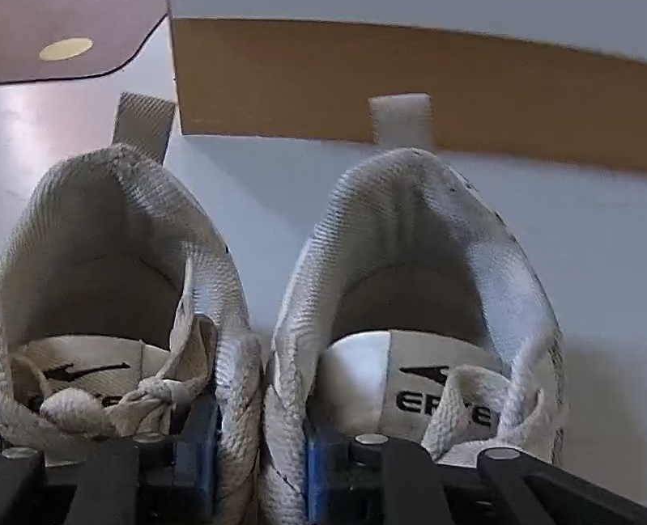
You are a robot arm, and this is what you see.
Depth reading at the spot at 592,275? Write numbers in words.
thirty-three centimetres
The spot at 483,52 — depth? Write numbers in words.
thirty-six centimetres
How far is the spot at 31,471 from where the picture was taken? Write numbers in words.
eight centimetres
